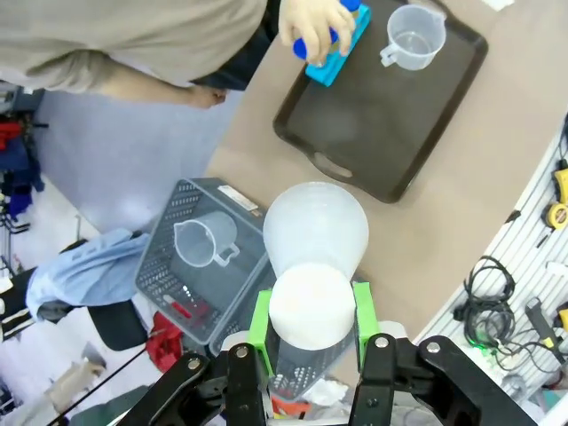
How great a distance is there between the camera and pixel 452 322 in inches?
29.46

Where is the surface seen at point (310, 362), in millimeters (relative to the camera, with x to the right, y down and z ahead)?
(55, 341, 708)

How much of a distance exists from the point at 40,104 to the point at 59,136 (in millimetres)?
460

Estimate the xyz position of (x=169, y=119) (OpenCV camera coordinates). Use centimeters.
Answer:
(-67.7, -56.7, 171.0)

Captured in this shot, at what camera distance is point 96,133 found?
1.894 m

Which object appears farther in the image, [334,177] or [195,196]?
[195,196]

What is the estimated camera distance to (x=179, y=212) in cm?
66.0

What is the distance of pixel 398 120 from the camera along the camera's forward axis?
56.8cm

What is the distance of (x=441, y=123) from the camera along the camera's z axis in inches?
20.92

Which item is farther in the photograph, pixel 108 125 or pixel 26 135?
pixel 26 135

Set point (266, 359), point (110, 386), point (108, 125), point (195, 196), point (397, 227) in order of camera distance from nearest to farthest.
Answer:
point (266, 359)
point (397, 227)
point (195, 196)
point (108, 125)
point (110, 386)

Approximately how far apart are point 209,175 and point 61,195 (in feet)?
7.059

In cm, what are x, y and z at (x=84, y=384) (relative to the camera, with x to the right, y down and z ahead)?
(-184.7, 152.3, 225.0)

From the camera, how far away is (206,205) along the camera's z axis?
0.716m

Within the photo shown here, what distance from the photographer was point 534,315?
64.0 cm

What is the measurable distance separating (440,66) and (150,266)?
75.4cm

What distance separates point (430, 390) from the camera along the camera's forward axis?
0.087m

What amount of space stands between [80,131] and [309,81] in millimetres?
2067

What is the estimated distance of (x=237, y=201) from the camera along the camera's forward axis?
2.048ft

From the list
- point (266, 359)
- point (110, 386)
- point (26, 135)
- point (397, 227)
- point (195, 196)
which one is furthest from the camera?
point (110, 386)

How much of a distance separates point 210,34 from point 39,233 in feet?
9.117

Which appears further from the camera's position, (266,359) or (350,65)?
(350,65)

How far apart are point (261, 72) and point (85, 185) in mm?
1977
